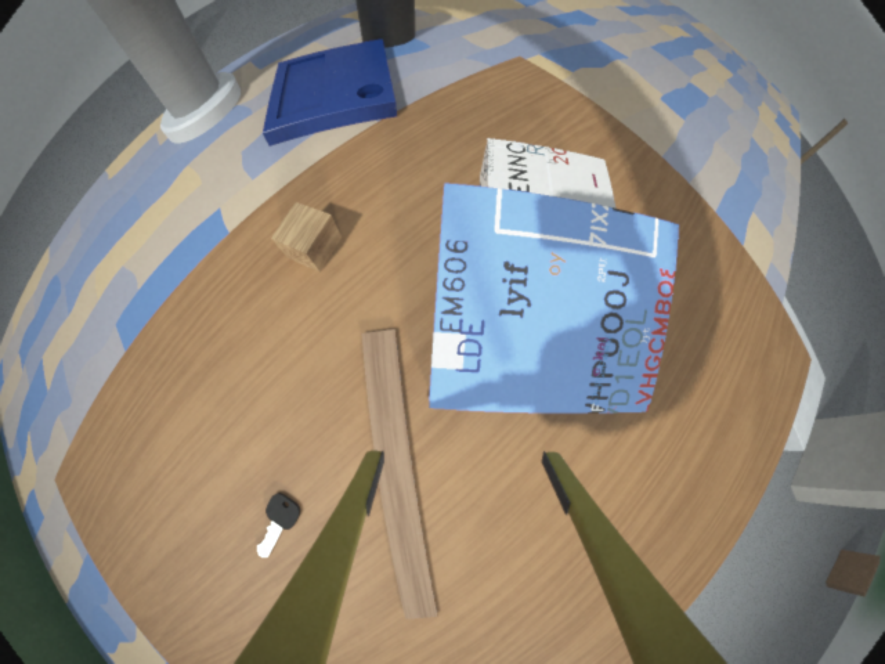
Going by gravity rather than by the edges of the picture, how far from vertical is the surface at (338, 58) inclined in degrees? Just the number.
90
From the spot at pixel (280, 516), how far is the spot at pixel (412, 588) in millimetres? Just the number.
82
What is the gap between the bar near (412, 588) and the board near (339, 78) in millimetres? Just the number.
165
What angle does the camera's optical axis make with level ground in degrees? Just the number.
77
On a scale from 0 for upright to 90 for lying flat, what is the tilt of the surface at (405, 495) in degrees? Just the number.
90
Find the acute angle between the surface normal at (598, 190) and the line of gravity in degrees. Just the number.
0
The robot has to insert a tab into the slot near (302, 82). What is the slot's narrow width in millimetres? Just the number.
37
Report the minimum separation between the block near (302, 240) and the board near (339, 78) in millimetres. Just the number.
87
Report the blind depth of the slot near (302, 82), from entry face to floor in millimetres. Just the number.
4
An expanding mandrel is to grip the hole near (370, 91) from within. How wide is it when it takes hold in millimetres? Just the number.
21
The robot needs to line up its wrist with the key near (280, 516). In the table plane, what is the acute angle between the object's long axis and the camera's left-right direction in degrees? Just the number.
61
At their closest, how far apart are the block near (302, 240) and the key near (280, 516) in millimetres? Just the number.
128
